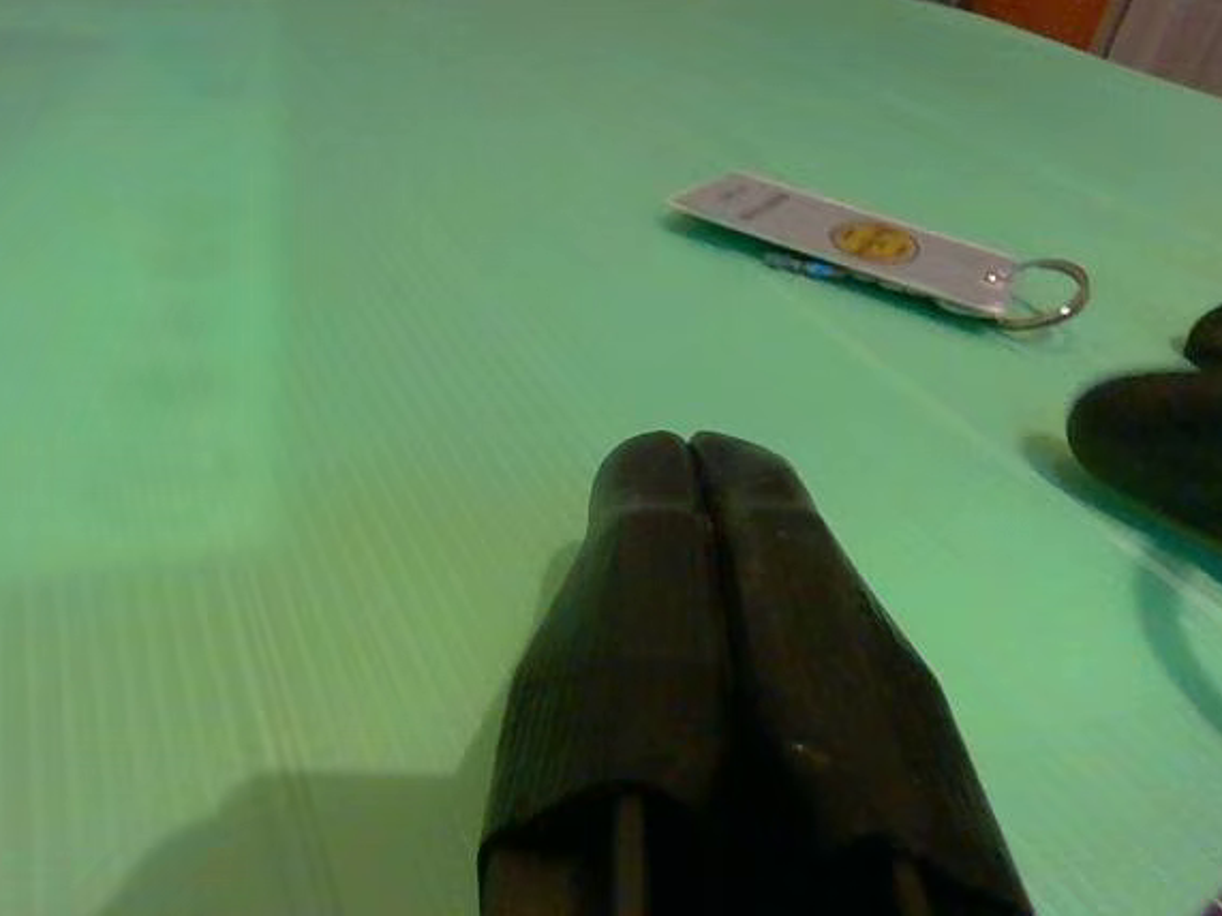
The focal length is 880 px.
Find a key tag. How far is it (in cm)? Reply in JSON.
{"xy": [820, 236], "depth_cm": 22.3}
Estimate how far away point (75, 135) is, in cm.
23.8
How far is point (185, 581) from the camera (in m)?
0.123
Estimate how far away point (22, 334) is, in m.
0.165
